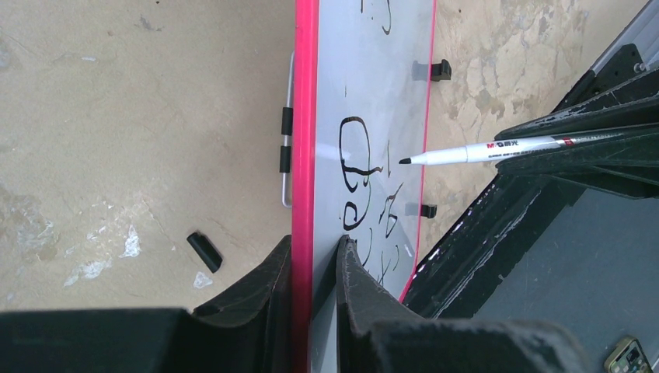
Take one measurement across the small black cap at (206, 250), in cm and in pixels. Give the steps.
Real size ≈ 4.1 cm
Endpoints: (193, 233), (219, 267)
Size in pixels = √((219 − 193)² + (267 − 233)²) = 43 px
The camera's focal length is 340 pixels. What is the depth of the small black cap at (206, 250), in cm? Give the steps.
Distance from the camera = focal length × real size / size in pixels = 340 × 4.1 / 43 = 32.4 cm
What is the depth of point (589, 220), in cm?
48.3
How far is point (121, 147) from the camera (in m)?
0.28
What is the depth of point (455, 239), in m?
0.41
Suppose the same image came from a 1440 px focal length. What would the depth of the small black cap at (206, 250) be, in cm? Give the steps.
Distance from the camera = focal length × real size / size in pixels = 1440 × 4.1 / 43 = 137.3 cm
